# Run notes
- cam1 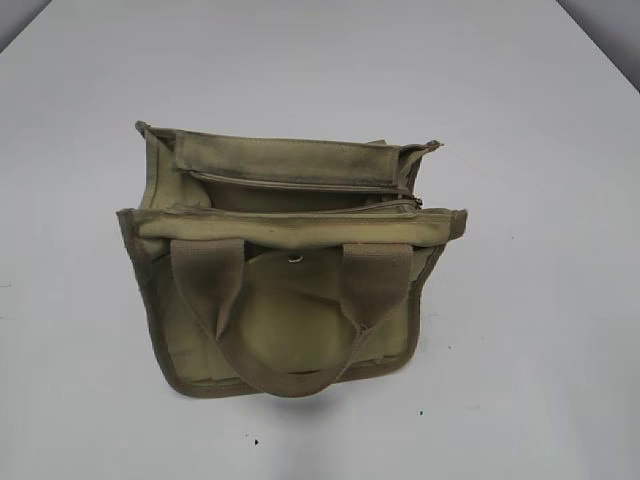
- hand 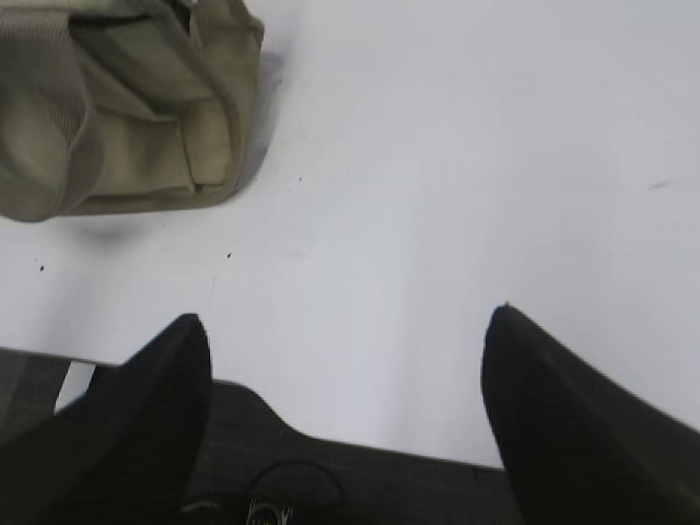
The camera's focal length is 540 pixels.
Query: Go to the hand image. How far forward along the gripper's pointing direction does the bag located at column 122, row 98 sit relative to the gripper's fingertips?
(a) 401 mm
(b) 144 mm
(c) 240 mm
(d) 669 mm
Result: c
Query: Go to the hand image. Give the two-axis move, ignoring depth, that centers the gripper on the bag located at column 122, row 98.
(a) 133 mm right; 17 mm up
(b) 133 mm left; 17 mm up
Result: b
